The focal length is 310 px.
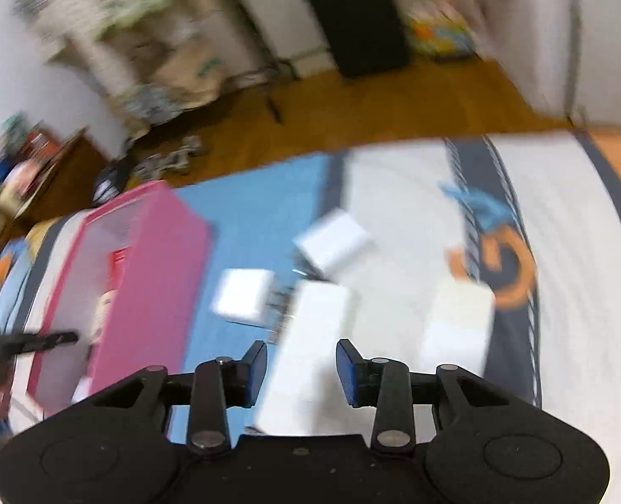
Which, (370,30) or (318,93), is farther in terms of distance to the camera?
(318,93)

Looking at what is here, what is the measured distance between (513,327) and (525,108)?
1.131 m

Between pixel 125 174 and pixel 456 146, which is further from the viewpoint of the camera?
pixel 125 174

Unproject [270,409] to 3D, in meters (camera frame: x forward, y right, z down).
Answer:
(0.215, -0.030, 0.118)

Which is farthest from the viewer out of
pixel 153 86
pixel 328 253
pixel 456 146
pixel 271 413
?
pixel 153 86

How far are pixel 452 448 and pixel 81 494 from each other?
6.9 centimetres

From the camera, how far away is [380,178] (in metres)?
0.323

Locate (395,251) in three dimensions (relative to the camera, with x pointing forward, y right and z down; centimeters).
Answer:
(26.9, 7.4, -0.1)

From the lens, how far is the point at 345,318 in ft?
0.779

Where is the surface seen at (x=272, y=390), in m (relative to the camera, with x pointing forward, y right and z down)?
(0.221, -0.029, 0.104)

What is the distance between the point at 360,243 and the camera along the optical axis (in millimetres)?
275

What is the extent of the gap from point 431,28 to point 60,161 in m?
1.646

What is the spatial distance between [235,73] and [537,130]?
4.766ft

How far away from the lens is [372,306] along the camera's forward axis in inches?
9.79

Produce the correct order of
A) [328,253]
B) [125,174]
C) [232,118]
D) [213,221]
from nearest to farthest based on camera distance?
[328,253], [213,221], [125,174], [232,118]

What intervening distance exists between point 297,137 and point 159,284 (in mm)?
1025

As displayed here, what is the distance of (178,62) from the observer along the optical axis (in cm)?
114.6

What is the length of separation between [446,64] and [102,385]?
5.243 ft

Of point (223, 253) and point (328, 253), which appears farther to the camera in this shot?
point (223, 253)

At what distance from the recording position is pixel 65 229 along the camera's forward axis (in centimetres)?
66.5

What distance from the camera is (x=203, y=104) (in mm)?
1309

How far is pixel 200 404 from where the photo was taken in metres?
0.066

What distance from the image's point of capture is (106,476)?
0.116 ft
